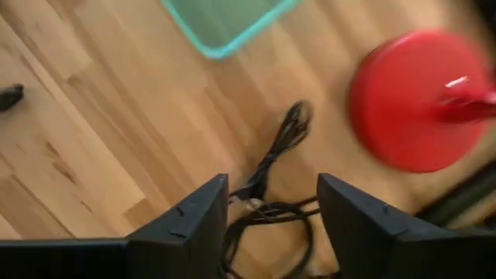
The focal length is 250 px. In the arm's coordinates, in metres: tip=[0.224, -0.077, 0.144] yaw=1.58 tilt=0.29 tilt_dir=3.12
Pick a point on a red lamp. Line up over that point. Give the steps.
Red lamp: pixel (422, 93)
Where the gripper would land: (261, 145)
Gap right in the picture ≈ 0.163 m
Gap up in the picture ≈ 0.056 m
Picture right, in the arm's axes = (cos(yaw), sin(yaw)) = (cos(1.58), sin(1.58)) = (-0.009, 1.000)
Picture up, in the arm's axes = (-sin(yaw), cos(yaw)) = (-1.000, -0.009)
Move = gap right × picture right + gap up × picture up = 0.163 × (-0.009, 1.000) + 0.056 × (-1.000, -0.009) = (-0.057, 0.162) m
New position = tip + move = (0.224, -0.077) + (-0.057, 0.162) = (0.167, 0.085) m
Length of the move = √((-0.057)² + 0.162²) = 0.172 m
Already lined up (within 0.02 m)? 0.172 ≥ 0.02, so no
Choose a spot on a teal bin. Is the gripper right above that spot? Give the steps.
Teal bin: pixel (219, 23)
Where the gripper would land: (261, 145)
Gap right in the picture ≈ -0.045 m
Gap up in the picture ≈ 0.127 m
Picture right, in the arm's axes = (cos(yaw), sin(yaw)) = (cos(1.58), sin(1.58)) = (-0.009, 1.000)
Picture up, in the arm's axes = (-sin(yaw), cos(yaw)) = (-1.000, -0.009)
Move = gap right × picture right + gap up × picture up = -0.045 × (-0.009, 1.000) + 0.127 × (-1.000, -0.009) = (-0.127, -0.046) m
New position = tip + move = (0.224, -0.077) + (-0.127, -0.046) = (0.097, -0.123) m
Length of the move = √((-0.127)² + (-0.046)²) = 0.135 m
Lined up (within 0.02 m)? 0.135 ≥ 0.02, so no
